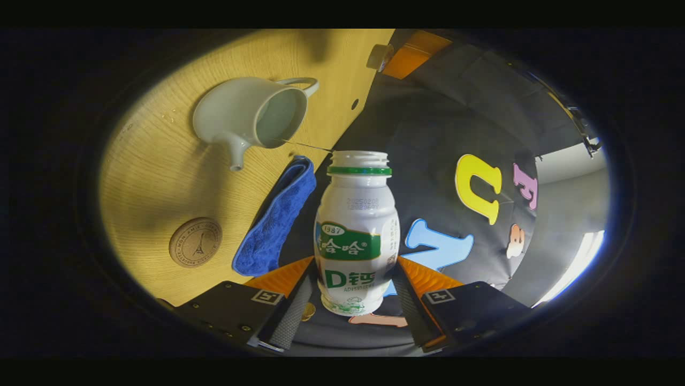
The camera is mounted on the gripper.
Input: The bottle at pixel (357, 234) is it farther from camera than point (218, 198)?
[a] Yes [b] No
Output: [b] No
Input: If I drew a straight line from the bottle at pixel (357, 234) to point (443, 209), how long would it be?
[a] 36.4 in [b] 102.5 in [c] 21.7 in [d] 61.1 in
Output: [c] 21.7 in
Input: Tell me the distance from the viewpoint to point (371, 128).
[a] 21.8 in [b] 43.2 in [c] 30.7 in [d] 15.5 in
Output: [a] 21.8 in
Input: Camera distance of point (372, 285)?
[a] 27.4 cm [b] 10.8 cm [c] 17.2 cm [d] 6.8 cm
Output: [b] 10.8 cm
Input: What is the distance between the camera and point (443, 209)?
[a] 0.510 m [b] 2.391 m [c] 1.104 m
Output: [a] 0.510 m
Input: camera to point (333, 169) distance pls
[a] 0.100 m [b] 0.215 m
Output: [a] 0.100 m
